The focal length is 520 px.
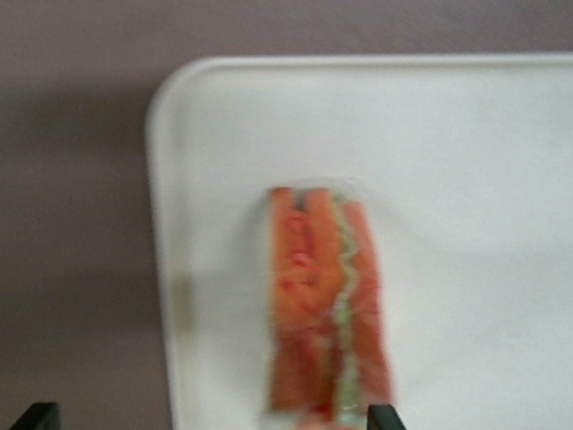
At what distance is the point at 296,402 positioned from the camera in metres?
0.171

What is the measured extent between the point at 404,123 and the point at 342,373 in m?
0.125

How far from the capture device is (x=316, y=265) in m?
0.212

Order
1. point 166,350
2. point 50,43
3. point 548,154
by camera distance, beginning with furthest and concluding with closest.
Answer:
point 166,350
point 548,154
point 50,43

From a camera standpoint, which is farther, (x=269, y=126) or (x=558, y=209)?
(x=558, y=209)

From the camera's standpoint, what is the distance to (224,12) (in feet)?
0.756

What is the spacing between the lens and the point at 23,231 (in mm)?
255

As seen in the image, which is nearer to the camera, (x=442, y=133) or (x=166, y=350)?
(x=442, y=133)

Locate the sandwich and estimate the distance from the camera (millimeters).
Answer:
(328,312), 194 millimeters

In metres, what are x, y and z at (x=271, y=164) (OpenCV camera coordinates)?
(-0.008, -0.024, 0.250)

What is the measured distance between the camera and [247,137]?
0.806 ft

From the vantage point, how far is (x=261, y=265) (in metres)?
0.265

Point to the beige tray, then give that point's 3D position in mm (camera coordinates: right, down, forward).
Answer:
(521, 184), at (114, -15, 261)

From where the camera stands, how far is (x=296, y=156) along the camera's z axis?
0.250 m

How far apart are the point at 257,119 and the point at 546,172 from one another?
5.60 inches

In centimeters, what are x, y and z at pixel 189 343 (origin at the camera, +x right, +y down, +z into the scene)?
(-5.3, 7.0, 27.5)

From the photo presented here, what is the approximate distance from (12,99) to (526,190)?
0.249 m

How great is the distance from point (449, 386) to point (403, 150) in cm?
13.9

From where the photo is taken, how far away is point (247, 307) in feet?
0.890
